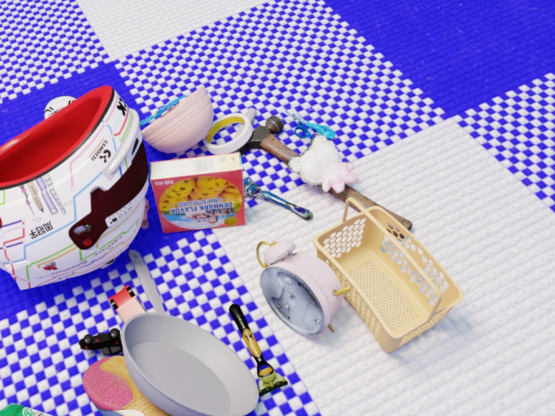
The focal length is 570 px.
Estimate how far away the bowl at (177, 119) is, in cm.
104.8
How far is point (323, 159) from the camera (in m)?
0.944
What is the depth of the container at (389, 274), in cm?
80.1
